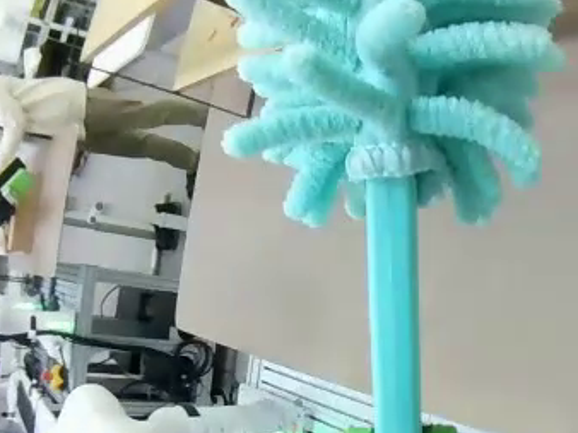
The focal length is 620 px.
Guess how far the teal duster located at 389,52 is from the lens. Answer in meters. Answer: 0.11 m
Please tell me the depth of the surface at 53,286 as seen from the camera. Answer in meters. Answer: 2.71 m
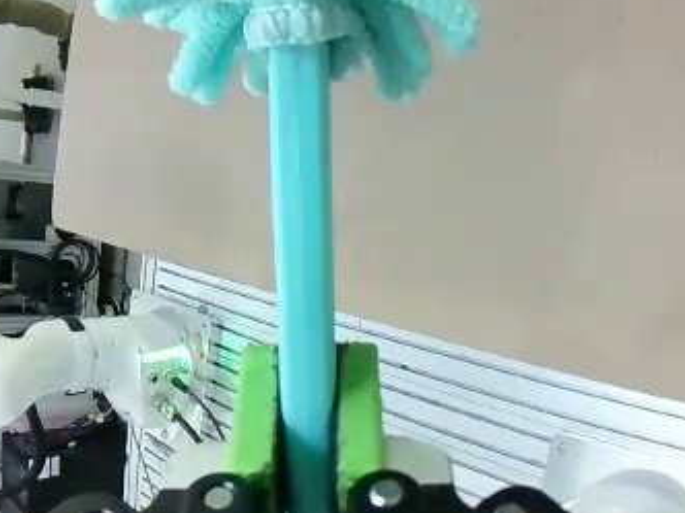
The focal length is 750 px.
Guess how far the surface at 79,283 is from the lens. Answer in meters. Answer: 2.56 m
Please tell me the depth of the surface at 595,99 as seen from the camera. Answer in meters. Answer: 0.57 m
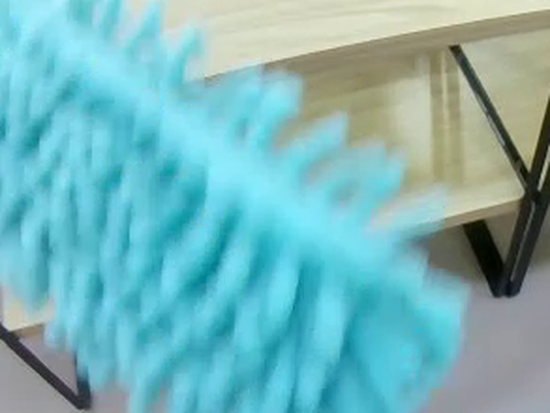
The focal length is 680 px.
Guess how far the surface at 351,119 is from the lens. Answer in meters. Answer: 0.55 m
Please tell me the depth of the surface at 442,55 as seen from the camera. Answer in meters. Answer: 0.57 m
